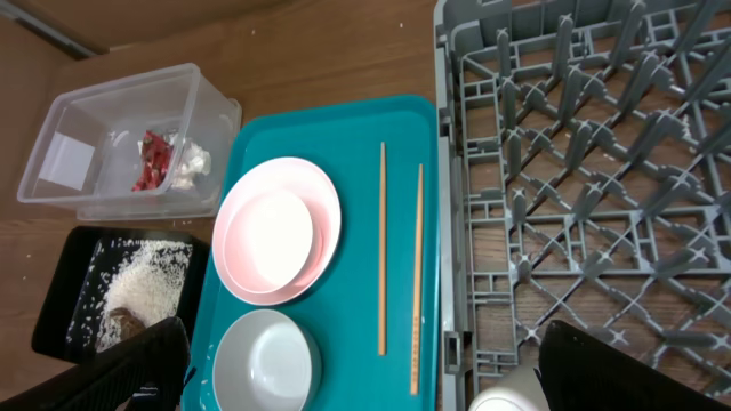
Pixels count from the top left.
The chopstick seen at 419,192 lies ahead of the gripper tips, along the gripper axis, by 312 mm.
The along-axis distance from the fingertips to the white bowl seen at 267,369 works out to 232 mm.
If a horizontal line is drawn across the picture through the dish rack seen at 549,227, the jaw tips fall below it.
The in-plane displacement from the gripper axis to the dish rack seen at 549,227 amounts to 177 mm right and 95 mm down.
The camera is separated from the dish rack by 351 mm.
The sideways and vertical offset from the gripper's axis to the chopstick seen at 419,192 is 62 mm right and 89 mm down.
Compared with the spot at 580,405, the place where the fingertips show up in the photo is higher.
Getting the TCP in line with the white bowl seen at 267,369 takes 109 mm left and 275 mm down.
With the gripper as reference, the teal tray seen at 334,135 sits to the left.
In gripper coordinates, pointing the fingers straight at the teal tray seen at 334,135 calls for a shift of 40 mm left and 49 mm down.
